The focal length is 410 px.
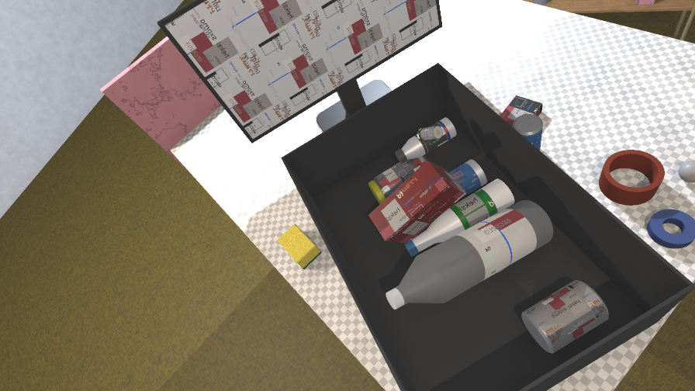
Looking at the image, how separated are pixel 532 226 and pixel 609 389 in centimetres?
27.0

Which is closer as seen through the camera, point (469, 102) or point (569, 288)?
point (569, 288)

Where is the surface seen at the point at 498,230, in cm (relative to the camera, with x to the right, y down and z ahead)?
(25.3, 5.9, 68.2)

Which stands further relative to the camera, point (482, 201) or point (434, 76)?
point (434, 76)

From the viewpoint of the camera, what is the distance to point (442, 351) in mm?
731

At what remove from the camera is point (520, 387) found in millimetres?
666

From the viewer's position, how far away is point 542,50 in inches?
40.84

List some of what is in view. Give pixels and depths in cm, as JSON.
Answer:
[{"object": "box", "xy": [416, 203], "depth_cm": 73.4}, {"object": "sponge", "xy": [299, 246], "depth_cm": 90.2}, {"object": "can", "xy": [565, 316], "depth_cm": 63.4}]

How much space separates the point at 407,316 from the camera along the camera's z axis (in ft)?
2.571

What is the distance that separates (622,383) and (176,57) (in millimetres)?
1736

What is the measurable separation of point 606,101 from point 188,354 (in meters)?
1.902

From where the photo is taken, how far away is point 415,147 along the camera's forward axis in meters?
0.852

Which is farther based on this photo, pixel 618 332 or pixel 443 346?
pixel 443 346

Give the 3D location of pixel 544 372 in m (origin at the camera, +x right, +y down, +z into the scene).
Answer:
(0.322, 0.291, 0.666)

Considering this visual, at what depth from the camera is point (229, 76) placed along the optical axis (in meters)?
0.870

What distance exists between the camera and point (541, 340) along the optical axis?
0.654 metres

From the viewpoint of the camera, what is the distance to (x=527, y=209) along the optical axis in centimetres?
71.1

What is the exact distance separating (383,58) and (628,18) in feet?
6.153
